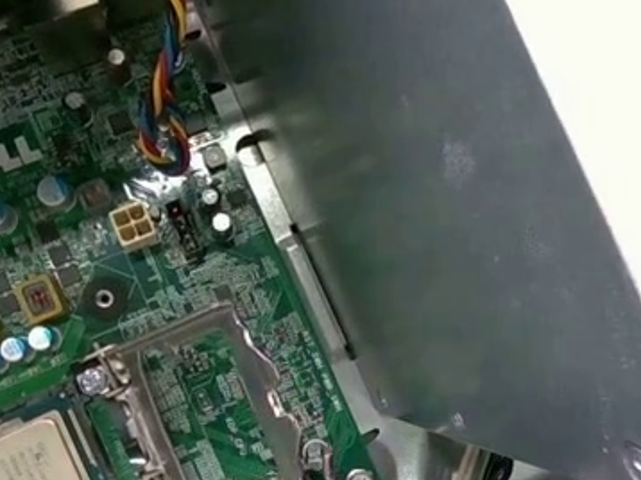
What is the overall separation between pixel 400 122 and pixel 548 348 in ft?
0.130

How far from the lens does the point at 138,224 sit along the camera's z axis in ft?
0.623

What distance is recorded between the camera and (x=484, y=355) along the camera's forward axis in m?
0.111

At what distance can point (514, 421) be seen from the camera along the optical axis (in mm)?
109

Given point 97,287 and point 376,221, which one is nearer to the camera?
point 376,221

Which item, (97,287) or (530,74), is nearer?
(530,74)

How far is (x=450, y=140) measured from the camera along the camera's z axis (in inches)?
3.65

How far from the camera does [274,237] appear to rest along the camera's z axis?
21.3cm

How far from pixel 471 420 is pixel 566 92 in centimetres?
7.9

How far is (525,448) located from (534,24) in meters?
0.069

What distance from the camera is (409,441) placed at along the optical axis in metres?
0.212

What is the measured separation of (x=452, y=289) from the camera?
11.3 centimetres

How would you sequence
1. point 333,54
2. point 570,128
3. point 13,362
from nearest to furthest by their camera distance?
point 570,128 → point 333,54 → point 13,362

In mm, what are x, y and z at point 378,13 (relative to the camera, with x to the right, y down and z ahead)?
(8, -30, 98)

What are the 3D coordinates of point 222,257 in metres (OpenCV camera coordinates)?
(-0.028, 0.005, 0.203)

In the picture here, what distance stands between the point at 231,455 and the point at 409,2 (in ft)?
0.467

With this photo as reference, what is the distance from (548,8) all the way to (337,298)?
143 millimetres

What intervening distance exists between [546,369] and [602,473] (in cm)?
1.5

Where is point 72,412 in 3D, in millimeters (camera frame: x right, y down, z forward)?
(-66, 46, 186)

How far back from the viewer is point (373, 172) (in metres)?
0.128

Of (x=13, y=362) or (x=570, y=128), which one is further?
(x=13, y=362)

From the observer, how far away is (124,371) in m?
0.192

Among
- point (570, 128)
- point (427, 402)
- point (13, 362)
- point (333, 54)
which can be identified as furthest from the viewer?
point (13, 362)
